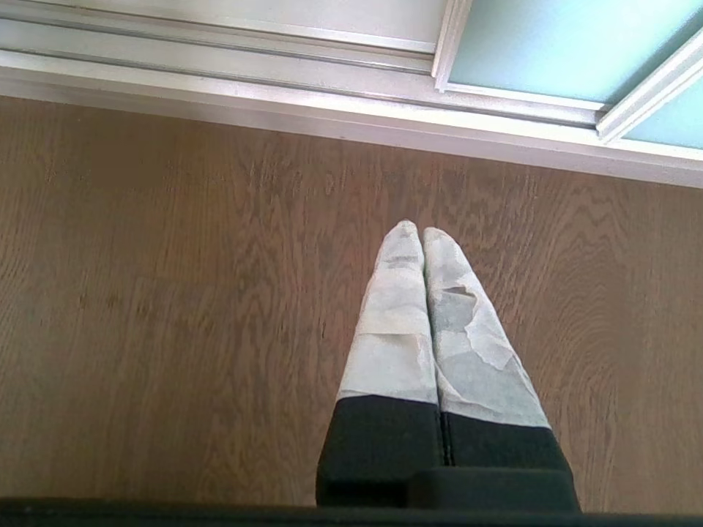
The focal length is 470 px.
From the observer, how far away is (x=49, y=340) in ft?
2.014

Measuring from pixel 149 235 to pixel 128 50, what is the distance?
0.744ft

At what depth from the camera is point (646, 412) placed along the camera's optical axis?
59.9cm

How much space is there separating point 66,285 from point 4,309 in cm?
8.3

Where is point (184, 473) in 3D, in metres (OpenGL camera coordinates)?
(-0.206, -0.260, -0.589)

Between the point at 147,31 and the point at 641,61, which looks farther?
the point at 147,31

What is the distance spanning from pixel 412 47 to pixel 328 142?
0.526ft

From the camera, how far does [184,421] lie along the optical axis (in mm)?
598

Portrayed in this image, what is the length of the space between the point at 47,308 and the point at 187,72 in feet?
1.145

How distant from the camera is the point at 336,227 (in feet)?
2.048

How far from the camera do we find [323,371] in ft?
1.981

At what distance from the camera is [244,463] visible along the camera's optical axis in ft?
1.935

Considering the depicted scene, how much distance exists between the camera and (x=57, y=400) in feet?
1.983

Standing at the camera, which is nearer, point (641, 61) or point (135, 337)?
point (641, 61)

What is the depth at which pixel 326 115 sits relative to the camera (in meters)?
0.588

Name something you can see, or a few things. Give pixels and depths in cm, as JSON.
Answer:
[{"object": "teal door", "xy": [564, 45], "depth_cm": 44.2}]

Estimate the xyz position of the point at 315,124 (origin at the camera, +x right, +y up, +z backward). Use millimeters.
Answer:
(-46, 182, -619)
